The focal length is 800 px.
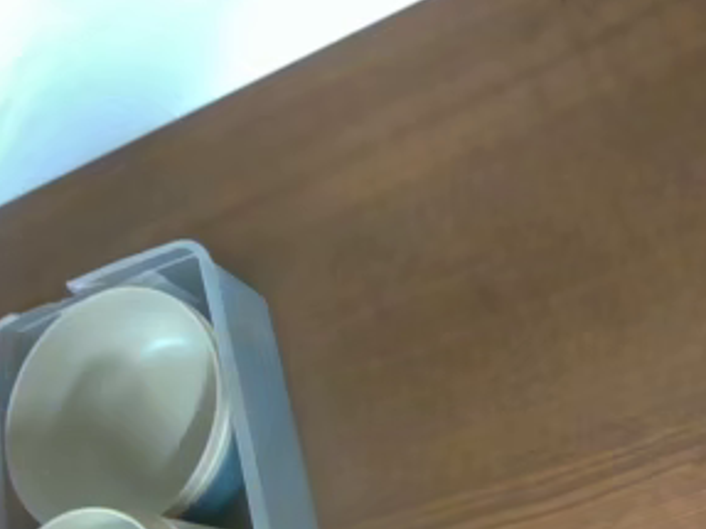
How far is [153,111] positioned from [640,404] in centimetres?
48.0

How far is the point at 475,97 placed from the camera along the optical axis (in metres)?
0.616

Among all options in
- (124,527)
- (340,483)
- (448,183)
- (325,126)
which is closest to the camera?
(124,527)

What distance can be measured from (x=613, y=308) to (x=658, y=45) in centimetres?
20.3

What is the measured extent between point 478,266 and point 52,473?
12.87 inches

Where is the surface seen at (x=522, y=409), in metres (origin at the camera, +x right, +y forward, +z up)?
(0.115, 0.525, -0.098)

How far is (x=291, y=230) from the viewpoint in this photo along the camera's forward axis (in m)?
0.651

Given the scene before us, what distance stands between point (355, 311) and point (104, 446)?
20.6 centimetres

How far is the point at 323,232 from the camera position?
0.638 m

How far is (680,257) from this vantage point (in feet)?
1.672

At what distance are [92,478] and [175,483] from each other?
0.190 ft

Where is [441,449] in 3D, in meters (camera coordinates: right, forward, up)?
(0.062, 0.542, -0.127)

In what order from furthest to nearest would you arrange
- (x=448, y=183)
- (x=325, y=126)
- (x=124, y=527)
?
(x=325, y=126)
(x=448, y=183)
(x=124, y=527)

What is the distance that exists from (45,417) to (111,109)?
267mm

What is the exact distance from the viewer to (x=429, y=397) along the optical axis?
557mm

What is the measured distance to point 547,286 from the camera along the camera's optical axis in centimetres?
54.5

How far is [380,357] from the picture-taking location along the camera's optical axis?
0.583m

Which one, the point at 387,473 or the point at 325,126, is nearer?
the point at 387,473

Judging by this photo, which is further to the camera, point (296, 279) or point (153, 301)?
point (296, 279)

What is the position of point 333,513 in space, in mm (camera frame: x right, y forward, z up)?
(-12, 562, -174)

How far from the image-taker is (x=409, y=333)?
580 millimetres

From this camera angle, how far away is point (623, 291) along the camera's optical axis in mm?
520

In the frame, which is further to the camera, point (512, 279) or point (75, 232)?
point (75, 232)
